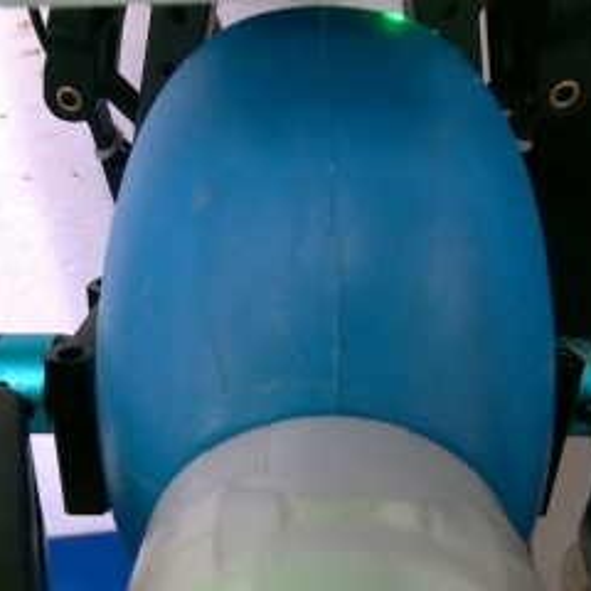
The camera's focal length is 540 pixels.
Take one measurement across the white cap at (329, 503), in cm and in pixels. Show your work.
Real span ~ 3.8 cm
Opposite edges: (158, 503), (496, 503)
Span in pixels = 496 - 158 = 338 px
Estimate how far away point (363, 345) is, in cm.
6.6
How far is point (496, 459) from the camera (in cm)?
6.8
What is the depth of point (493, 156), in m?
0.07
